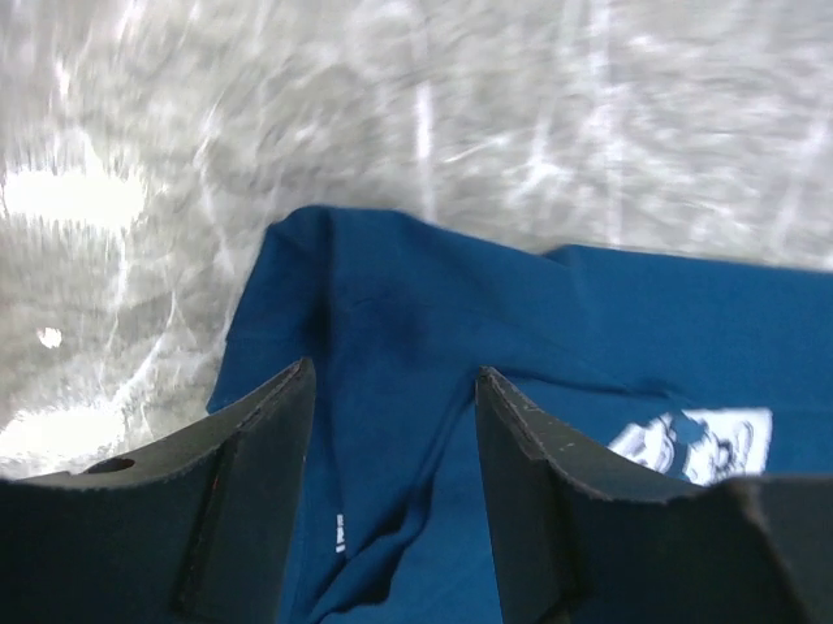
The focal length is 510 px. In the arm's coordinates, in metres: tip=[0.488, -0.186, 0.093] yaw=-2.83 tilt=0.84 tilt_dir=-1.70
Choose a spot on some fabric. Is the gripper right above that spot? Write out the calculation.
Fabric: pixel (686, 363)
Going straight down, the gripper lands at: (337, 339)
Offset right in the picture ≈ 0.217 m
Offset up in the picture ≈ -0.032 m
Picture right, in the arm's axes = (cos(yaw), sin(yaw)) = (cos(-2.83), sin(-2.83)) = (-0.952, -0.307)
Picture up, in the arm's axes = (-sin(yaw), cos(yaw)) = (0.307, -0.952)
Move = offset right * picture right + offset up * picture up = 0.217 * (-0.952, -0.307) + (-0.032) * (0.307, -0.952) = (-0.216, -0.036) m
Goal = tip + move = (0.488, -0.186) + (-0.216, -0.036) = (0.272, -0.222) m
Length of the move = sqrt((-0.216)^2 + (-0.036)^2) = 0.219 m
Lined up (within 0.02 m)? 0.219 >= 0.02, so no
